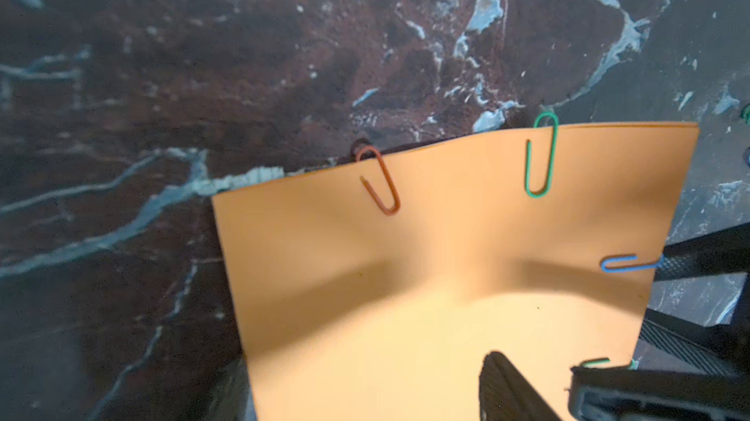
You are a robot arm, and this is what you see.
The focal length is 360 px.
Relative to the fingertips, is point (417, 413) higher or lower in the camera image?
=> In the camera image, point (417, 413) appears lower than the fingertips.
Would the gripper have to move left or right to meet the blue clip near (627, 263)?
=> Right, judging by the image.
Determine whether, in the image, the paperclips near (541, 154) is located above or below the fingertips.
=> In the image, the paperclips near (541, 154) is above the fingertips.
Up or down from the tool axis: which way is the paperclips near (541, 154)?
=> The gripper should go up.
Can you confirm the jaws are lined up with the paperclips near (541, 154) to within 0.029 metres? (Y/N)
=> N
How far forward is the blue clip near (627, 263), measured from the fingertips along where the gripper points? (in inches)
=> 1.9 inches from the fingertips.
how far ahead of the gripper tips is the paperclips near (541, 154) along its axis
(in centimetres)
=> The paperclips near (541, 154) is 5.1 centimetres ahead.
